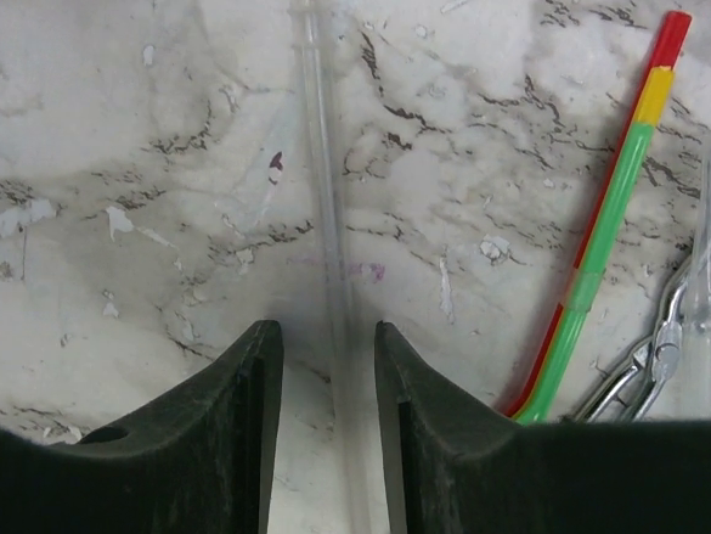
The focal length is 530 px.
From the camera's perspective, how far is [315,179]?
0.135m

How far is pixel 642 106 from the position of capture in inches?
4.86

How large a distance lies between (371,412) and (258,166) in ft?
0.269

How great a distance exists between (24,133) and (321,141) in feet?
0.248

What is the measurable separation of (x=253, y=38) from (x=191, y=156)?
33 millimetres

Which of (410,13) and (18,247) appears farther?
(18,247)

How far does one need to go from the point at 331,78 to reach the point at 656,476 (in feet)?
0.368

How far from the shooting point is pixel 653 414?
0.530ft

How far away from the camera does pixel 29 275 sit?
0.147m

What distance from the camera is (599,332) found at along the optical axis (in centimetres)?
15.1

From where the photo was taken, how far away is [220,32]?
12.2 cm

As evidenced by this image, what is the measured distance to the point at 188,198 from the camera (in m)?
0.137

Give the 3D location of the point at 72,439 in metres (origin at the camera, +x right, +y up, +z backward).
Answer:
(-0.093, -0.056, -0.169)

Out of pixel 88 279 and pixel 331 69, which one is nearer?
pixel 331 69

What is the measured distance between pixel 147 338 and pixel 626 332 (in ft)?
0.454

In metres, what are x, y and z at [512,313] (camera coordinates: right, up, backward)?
(0.044, -0.013, -0.149)

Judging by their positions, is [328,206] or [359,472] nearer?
[328,206]

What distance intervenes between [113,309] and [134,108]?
0.058 metres

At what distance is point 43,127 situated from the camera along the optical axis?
130 mm

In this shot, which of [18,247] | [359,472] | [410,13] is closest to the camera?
[410,13]

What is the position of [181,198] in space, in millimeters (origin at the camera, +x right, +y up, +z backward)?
(-46, 18, -137)

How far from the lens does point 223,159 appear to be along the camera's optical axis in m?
0.133

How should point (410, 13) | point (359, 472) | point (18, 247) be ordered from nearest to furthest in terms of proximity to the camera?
1. point (410, 13)
2. point (18, 247)
3. point (359, 472)
